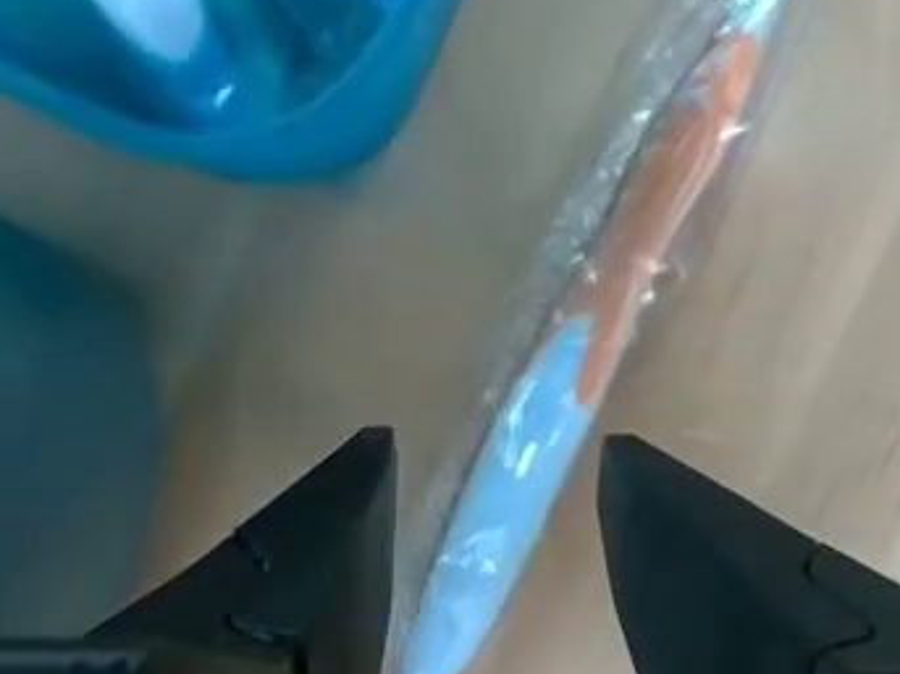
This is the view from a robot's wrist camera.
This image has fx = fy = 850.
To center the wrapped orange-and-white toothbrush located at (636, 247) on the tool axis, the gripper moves 2.2 centimeters to the right and 2.4 centimeters up.
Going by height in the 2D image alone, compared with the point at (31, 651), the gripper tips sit higher.
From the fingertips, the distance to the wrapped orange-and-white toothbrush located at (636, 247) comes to 4.4 centimeters.
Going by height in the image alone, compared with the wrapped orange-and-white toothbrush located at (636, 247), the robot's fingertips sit lower.
